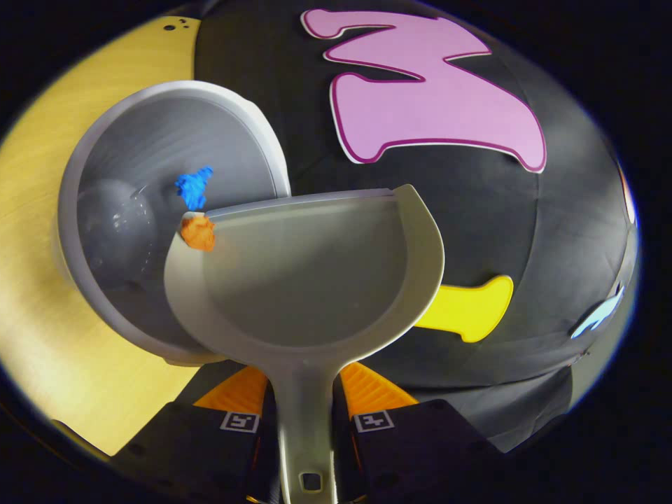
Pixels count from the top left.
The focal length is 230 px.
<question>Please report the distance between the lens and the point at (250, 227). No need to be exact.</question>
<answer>~16 centimetres</answer>
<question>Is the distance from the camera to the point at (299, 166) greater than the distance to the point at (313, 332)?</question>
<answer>yes</answer>
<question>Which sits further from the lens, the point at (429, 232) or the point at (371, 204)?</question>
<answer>the point at (371, 204)</answer>
